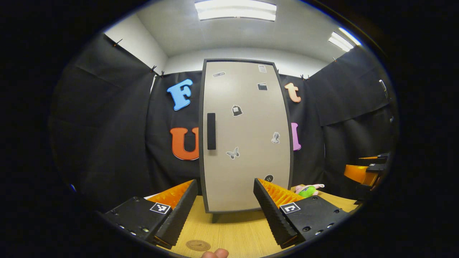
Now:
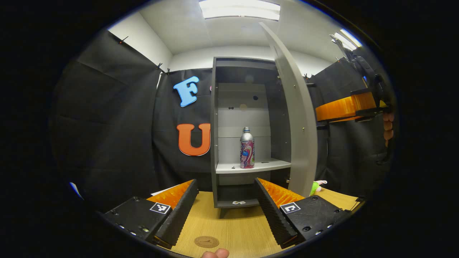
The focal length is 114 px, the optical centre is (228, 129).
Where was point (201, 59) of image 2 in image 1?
[196, 61]
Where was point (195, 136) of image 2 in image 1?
[189, 140]
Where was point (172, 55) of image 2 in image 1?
[168, 57]
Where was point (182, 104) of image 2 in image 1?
[175, 108]
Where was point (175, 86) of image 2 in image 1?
[168, 90]
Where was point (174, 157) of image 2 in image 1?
[168, 161]
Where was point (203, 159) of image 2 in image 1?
[196, 163]
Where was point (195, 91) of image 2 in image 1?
[188, 94]
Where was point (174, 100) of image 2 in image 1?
[168, 104]
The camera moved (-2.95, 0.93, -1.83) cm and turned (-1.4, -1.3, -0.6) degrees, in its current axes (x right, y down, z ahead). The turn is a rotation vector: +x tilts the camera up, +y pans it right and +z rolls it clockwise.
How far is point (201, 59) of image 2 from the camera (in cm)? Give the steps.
In image 1: (196, 61)
Lens distortion: too large to triangulate
Estimated depth ~ 150.7 cm
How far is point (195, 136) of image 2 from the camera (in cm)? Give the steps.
In image 1: (189, 140)
Lens distortion: small
Without the rotation = (189, 140) rotated by (1.4, 1.3, 0.6) degrees = (192, 137)
Shift in x = 192 - 195 = -3 px, too small to triangulate
Estimated depth ~ 86.1 cm
